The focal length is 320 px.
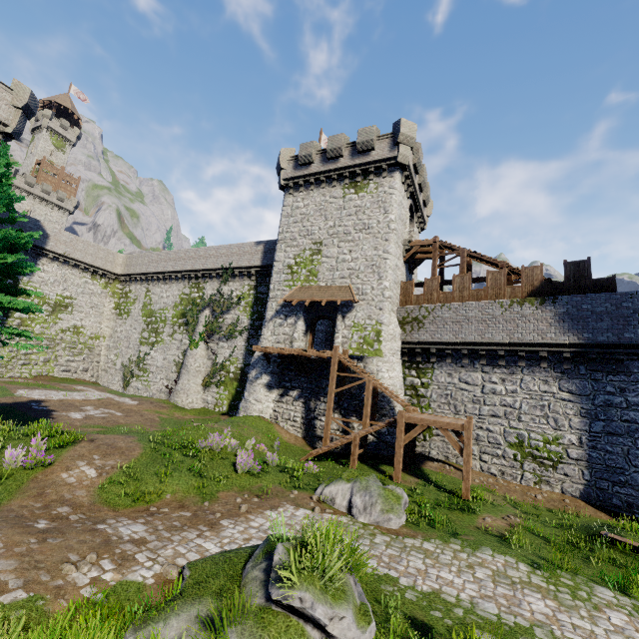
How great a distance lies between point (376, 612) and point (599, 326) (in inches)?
654

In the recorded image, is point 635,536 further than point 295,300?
No

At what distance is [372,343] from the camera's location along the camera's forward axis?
21.0 m

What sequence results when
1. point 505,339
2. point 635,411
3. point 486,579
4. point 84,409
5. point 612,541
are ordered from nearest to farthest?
point 486,579, point 612,541, point 635,411, point 505,339, point 84,409

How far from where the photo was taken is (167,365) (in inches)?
1300

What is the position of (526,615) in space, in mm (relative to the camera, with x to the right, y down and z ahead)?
(4592, 6562, 7082)

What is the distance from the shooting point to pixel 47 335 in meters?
33.2

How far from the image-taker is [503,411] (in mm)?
18000

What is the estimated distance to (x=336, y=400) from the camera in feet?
68.6

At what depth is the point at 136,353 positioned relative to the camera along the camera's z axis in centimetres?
3553

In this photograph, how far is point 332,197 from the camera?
82.2 ft

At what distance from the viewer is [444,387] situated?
66.8 feet

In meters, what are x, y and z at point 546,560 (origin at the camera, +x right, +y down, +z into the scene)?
(6.80, 7.22, 9.57)

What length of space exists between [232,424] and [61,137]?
80.3m

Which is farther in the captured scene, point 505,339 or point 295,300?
point 295,300

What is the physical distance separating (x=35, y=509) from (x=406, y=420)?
44.7 feet

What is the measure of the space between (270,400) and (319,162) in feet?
62.8

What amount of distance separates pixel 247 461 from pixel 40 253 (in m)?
34.0

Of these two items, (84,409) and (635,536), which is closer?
(635,536)

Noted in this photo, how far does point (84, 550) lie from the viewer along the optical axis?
705cm

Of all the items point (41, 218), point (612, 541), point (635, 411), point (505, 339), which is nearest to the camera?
point (612, 541)

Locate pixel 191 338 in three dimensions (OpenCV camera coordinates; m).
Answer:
(-12.43, 1.89, 30.95)

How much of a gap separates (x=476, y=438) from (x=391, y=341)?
7.42 metres
